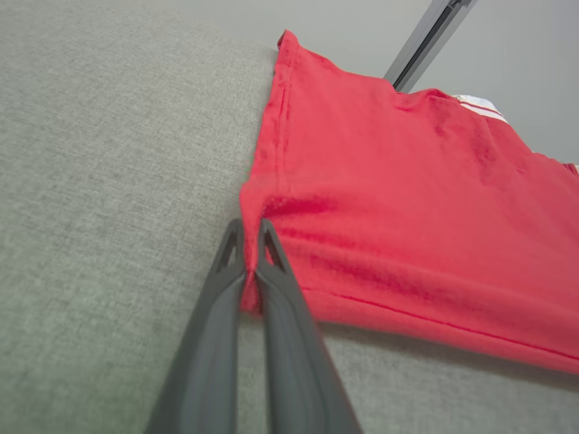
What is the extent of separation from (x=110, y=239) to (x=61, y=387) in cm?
5.0

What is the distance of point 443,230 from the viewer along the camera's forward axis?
6.97 inches

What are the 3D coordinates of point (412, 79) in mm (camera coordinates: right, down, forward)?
(268, -302, 660)

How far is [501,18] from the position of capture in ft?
1.858

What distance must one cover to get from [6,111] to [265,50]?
0.240m

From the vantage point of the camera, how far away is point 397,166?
8.12 inches

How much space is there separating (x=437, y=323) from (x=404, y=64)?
0.644 metres

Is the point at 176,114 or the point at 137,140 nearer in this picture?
the point at 137,140

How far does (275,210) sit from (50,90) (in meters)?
0.140

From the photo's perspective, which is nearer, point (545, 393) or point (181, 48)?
point (545, 393)

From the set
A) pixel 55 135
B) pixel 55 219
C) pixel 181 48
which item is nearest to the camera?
pixel 55 219

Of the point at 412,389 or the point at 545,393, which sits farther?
the point at 545,393

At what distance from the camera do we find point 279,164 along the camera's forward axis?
0.540 feet

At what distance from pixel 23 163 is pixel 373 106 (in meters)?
0.240

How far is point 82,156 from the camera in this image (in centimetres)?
12.4

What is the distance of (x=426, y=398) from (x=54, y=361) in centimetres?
13.3

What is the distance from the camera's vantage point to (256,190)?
0.137m

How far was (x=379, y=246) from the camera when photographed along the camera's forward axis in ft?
0.490

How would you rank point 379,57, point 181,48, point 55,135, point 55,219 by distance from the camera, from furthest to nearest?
point 379,57 > point 181,48 > point 55,135 > point 55,219

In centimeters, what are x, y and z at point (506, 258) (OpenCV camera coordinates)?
(12.4, 2.4, 18.0)

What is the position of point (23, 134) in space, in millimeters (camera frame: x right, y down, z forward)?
(-122, -38, 120)

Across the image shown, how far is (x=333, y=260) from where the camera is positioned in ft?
0.440

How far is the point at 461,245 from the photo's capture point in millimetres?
174
